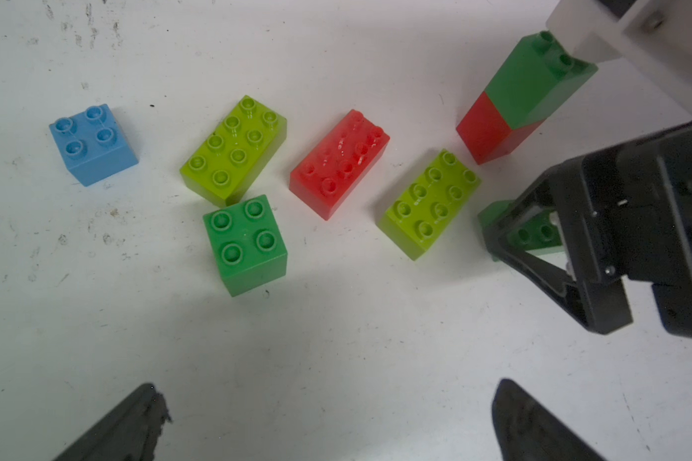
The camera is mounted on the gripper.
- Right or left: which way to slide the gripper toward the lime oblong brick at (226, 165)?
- left
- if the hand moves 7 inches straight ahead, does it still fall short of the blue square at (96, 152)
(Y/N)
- N
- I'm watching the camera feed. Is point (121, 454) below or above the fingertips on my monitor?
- below
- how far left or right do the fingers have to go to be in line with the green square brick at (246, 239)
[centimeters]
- 3.9 centimeters to the left
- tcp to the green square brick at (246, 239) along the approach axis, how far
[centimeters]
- 7.1 centimeters
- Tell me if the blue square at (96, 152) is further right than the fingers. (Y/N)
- N
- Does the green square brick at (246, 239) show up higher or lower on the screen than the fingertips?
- higher
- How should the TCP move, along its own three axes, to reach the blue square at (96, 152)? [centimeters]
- 12.7 centimeters to the left, 3.1 centimeters up and 11.4 centimeters forward
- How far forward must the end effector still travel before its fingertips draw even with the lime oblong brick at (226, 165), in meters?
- 0.119 meters
